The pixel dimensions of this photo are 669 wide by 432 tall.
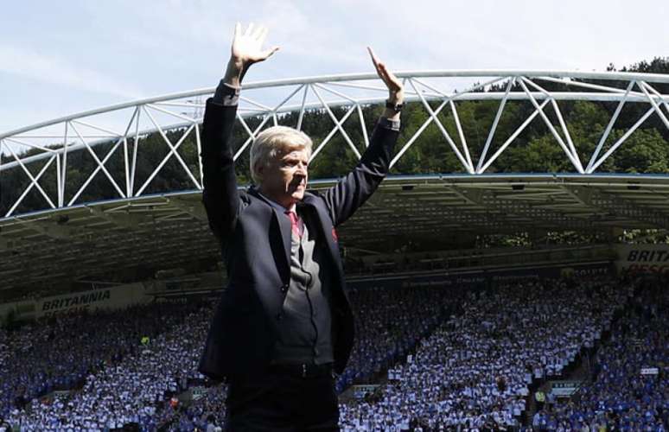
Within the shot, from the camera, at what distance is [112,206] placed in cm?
3133

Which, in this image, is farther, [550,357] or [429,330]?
[429,330]

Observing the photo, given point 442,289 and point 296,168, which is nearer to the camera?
point 296,168

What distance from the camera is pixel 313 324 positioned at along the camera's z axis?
11.4 ft

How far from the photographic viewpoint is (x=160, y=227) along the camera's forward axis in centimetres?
3512

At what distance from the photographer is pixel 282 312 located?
3.43m

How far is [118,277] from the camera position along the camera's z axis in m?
44.6

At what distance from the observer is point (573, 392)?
1037 inches

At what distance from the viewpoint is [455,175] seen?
25.6 m

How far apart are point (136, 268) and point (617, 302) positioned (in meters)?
20.5

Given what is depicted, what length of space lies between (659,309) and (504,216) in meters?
5.77

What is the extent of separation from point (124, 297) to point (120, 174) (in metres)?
22.2

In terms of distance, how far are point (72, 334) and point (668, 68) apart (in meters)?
34.0

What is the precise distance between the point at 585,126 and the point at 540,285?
20.6m

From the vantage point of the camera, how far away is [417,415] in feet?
86.7

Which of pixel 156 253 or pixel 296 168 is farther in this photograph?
pixel 156 253

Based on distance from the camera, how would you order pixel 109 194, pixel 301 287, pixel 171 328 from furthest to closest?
pixel 109 194, pixel 171 328, pixel 301 287

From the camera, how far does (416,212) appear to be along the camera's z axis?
33.0 meters

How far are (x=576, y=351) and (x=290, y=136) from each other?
25.9 metres

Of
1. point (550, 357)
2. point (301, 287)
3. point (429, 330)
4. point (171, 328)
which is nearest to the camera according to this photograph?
point (301, 287)

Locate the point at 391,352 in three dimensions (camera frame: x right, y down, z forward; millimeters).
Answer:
(1638, 3963, 31344)

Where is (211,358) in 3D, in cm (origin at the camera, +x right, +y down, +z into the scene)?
(-39, 45, 344)

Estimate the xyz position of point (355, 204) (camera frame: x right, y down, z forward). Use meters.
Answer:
(0.08, -0.04, 3.92)
